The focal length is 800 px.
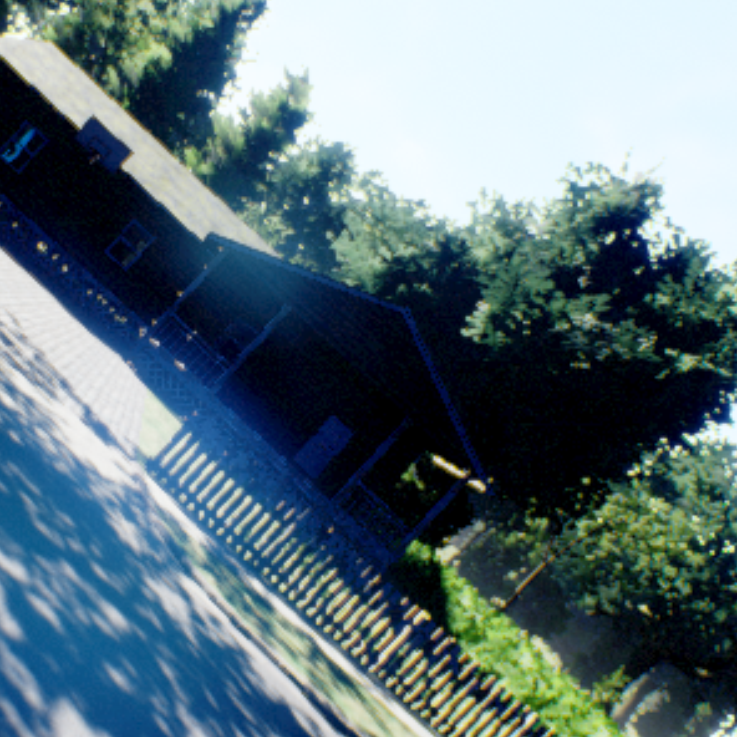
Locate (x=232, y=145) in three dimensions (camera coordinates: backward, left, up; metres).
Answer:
(-63.53, 11.26, 18.28)

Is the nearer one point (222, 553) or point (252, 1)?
point (222, 553)

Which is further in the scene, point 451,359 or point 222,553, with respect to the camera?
point 451,359

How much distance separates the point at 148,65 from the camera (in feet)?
185

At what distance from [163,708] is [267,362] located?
22942mm

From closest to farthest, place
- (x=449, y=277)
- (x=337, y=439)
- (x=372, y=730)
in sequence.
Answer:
(x=372, y=730) → (x=337, y=439) → (x=449, y=277)

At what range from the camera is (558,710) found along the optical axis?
75.0ft

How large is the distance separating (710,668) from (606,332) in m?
59.3

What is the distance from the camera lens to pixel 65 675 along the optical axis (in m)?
4.93

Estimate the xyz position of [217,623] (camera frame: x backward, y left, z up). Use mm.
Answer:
(-8571, 1667, -2747)

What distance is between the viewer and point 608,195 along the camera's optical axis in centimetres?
4267

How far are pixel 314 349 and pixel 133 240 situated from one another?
12.9 metres

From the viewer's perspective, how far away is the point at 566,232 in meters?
44.0

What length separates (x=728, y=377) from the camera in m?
36.8

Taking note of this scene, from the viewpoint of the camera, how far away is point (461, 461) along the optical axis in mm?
25204

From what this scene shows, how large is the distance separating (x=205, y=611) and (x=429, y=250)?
38.5 metres

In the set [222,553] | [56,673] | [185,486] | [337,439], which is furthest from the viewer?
[337,439]

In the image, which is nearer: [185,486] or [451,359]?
[185,486]

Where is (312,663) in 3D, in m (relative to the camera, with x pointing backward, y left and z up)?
(-10.17, 0.77, -3.67)

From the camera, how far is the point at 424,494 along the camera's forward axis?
169ft

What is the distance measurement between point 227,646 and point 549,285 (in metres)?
32.1

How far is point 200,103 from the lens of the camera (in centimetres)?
5901

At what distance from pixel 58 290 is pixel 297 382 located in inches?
356
